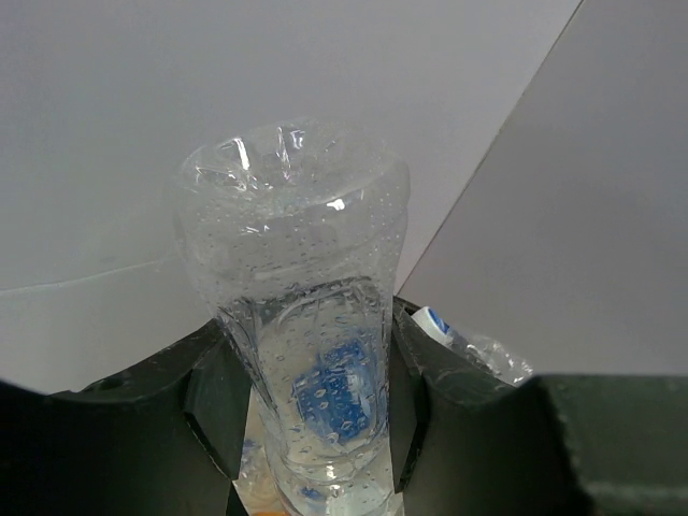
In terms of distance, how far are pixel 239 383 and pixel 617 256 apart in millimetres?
287

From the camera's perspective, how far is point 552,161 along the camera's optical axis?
30.7 centimetres

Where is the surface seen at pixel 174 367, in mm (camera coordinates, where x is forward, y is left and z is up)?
(85, 33, -21)

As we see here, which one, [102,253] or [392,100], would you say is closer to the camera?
[102,253]

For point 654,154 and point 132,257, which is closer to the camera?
point 132,257

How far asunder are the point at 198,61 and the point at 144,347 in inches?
6.19

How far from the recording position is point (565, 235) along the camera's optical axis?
1.028 feet

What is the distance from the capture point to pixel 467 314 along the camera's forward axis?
396 mm

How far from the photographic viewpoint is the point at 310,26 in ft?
0.527

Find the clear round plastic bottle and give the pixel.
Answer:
(296, 280)

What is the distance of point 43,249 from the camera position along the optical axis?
0.154 m

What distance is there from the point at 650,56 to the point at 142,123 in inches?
11.34

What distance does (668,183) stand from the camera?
10.27 inches

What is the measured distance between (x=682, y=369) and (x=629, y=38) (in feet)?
0.713

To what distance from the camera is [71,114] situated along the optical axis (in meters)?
0.129

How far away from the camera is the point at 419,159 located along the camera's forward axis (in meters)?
0.285

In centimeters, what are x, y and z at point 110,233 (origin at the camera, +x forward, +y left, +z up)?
(16.8, 9.0, 1.1)

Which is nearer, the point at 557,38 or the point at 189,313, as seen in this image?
the point at 189,313
